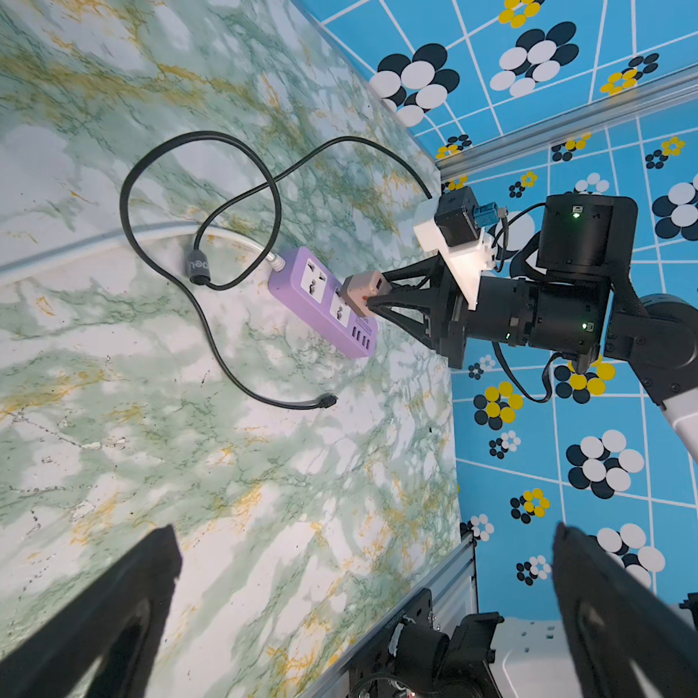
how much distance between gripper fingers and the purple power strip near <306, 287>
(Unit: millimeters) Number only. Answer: 314
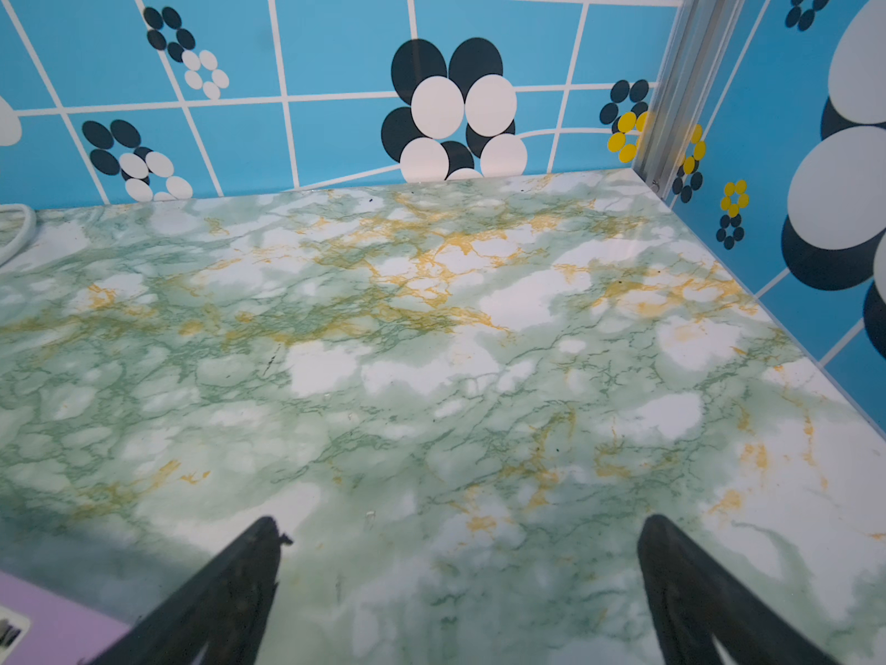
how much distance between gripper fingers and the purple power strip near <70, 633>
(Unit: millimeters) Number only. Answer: 129
